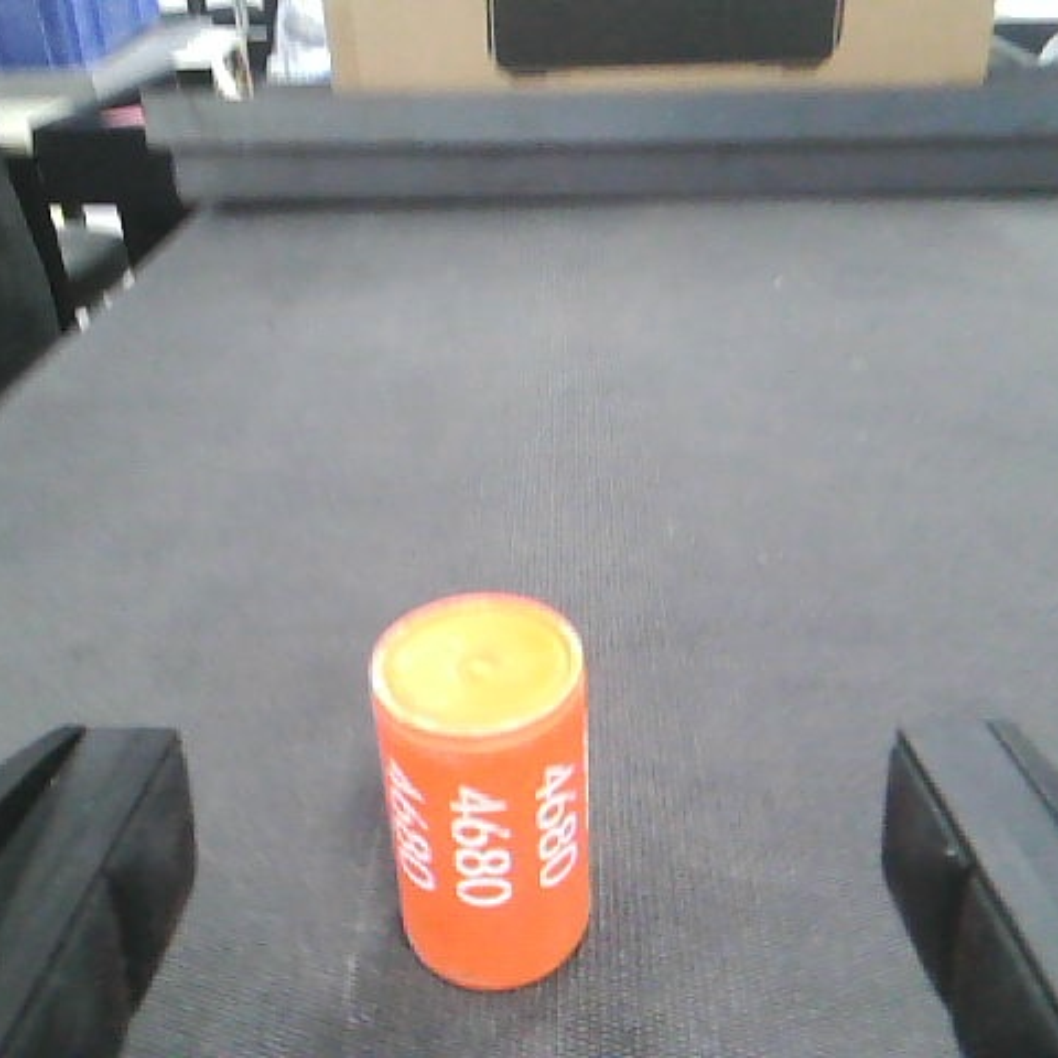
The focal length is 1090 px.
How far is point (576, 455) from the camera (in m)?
0.465
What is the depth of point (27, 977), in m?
0.080
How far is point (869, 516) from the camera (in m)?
0.417
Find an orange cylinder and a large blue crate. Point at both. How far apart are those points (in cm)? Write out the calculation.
Orange cylinder: pixel (477, 673), depth ≈ 22.2 cm
Large blue crate: pixel (31, 42), depth ≈ 126.0 cm
Gap in the image plane ≈ 78.0 cm
Depth gap = 126.0 - 22.2 = 103.8 cm
Distance = sqrt(gap in the image plane^2 + depth gap^2) = sqrt(78.0^2 + 103.8^2) = 129.8 cm
